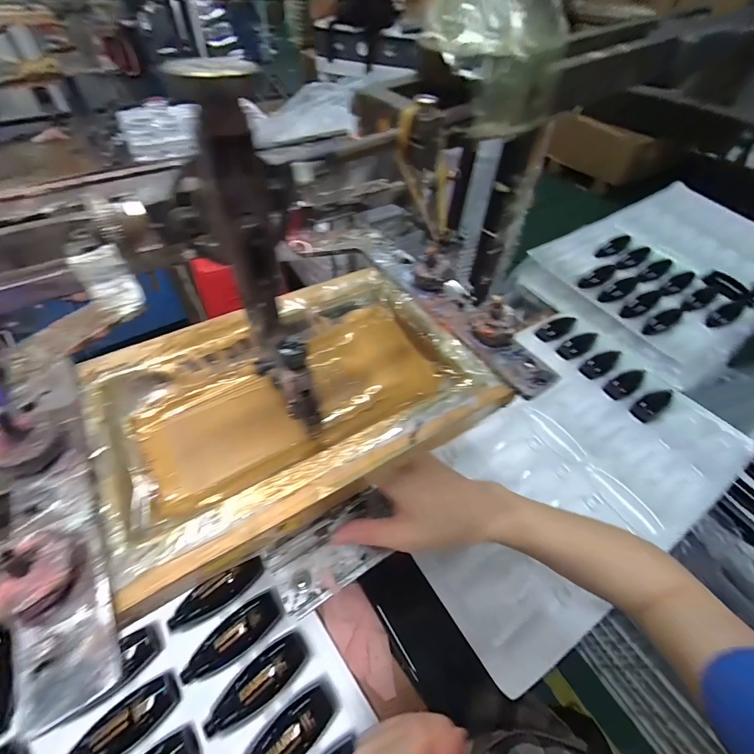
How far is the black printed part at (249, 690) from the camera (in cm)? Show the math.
Edges: (205, 732), (304, 641)
Physical span: about 13.1 cm
Span in the image = sqrt((304 - 205)^2 + (732 - 641)^2) = 134 px
Focal length: about 360 px
Depth = focal length * physical span / span in the image = 360 * 13.1 / 134 = 35.2 cm
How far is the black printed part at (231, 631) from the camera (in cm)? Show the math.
Edges: (182, 681), (278, 601)
Physical span: about 12.8 cm
Span in the image = sqrt((278 - 182)^2 + (681 - 601)^2) = 125 px
Depth = focal length * physical span / span in the image = 360 * 12.8 / 125 = 36.9 cm
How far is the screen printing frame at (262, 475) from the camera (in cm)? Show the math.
Edges: (116, 610), (513, 392)
Physical span: about 30.3 cm
Span in the image = sqrt((513 - 116)^2 + (610 - 392)^2) = 453 px
Depth = focal length * physical span / span in the image = 360 * 30.3 / 453 = 24.1 cm
